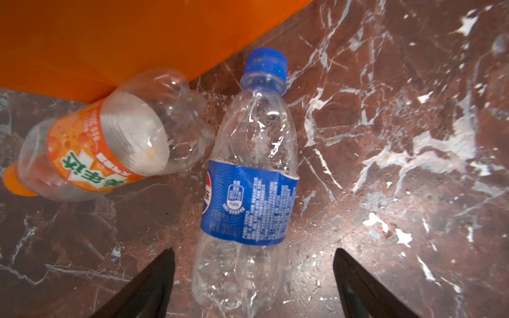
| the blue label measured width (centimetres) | 5.5 |
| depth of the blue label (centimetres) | 10.3 |
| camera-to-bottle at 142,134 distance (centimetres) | 10.4 |
